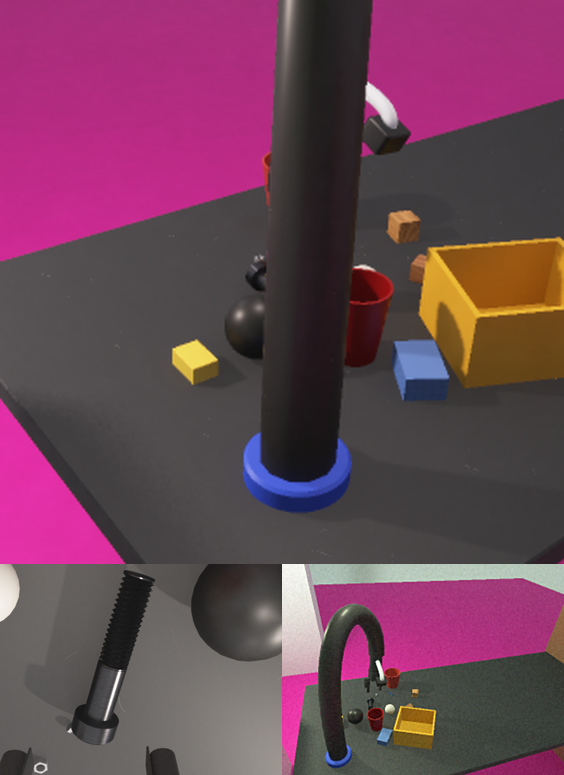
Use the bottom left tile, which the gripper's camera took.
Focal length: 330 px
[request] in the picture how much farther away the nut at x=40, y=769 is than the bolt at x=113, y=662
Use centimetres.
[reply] 4.5cm
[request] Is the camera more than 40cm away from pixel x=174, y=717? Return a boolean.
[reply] false
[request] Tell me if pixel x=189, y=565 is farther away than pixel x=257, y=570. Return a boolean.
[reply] true
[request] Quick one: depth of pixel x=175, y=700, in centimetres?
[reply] 25.3cm
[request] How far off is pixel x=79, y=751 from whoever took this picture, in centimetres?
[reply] 25.3cm
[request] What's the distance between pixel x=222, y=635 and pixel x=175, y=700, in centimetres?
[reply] 8.8cm
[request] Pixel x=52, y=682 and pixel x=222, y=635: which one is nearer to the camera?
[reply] pixel x=222, y=635
